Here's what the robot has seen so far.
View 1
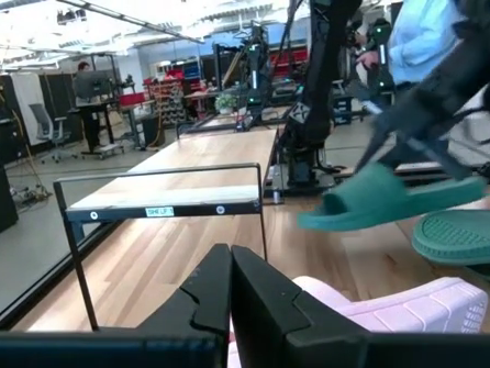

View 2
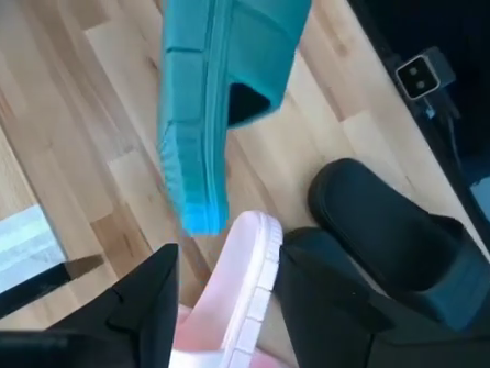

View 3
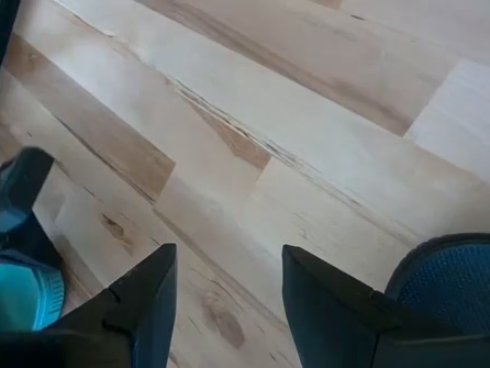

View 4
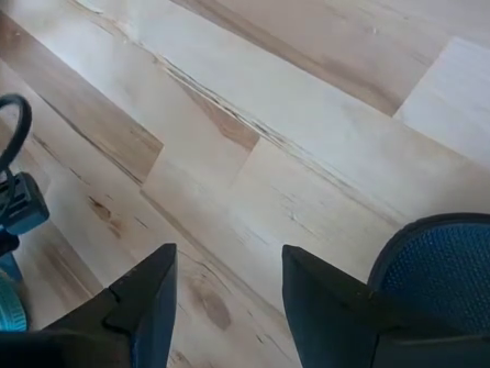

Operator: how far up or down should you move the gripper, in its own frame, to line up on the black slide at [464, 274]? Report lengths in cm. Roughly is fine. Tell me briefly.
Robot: Should be 2 centimetres down.
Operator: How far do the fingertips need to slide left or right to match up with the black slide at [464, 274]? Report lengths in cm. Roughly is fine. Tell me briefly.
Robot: Should be 9 centimetres to the right.
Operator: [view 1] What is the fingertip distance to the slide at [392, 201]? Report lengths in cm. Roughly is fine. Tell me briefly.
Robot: 37 centimetres away.
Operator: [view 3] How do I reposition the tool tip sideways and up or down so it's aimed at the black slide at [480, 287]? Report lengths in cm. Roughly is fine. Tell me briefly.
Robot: Go 10 centimetres to the right and 2 centimetres down.
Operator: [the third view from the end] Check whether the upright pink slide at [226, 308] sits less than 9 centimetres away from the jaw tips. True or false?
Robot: false
